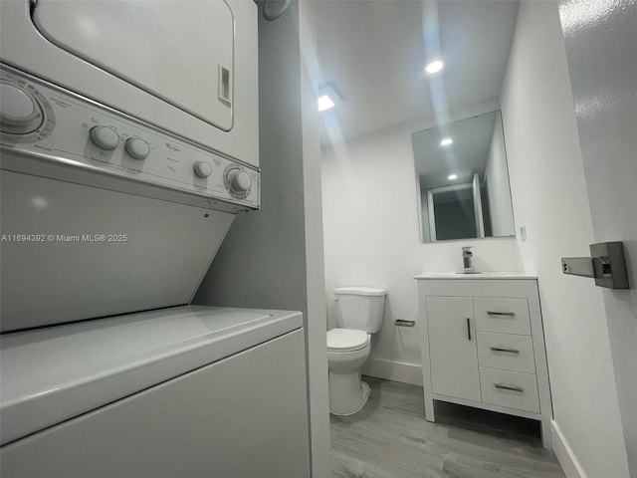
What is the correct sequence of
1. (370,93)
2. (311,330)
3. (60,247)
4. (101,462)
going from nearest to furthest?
1. (101,462)
2. (60,247)
3. (311,330)
4. (370,93)

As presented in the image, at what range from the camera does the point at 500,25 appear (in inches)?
55.6

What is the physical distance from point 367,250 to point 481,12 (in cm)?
172

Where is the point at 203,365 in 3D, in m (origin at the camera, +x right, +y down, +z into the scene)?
(-0.18, 0.20, 0.40)

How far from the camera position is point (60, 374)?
0.29 metres

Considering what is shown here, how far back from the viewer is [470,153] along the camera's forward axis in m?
2.10

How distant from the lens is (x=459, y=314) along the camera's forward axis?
5.19 ft

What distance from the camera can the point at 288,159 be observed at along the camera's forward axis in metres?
0.92

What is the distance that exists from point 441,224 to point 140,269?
2107 millimetres

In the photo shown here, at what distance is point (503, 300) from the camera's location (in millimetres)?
1490

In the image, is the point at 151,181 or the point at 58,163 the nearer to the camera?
the point at 58,163

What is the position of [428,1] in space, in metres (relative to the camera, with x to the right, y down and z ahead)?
(0.55, -1.18, 1.28)

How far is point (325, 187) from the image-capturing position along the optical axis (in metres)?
2.66

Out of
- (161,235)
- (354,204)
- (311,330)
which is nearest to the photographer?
(161,235)

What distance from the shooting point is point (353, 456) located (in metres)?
1.32

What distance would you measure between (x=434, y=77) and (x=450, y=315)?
160cm

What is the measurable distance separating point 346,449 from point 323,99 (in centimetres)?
226

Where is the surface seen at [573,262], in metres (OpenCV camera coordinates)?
(0.55, 0.05, 0.55)

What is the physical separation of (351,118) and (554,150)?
1531mm

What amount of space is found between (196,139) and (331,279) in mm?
2098

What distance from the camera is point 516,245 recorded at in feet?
6.22

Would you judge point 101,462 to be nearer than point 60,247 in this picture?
Yes
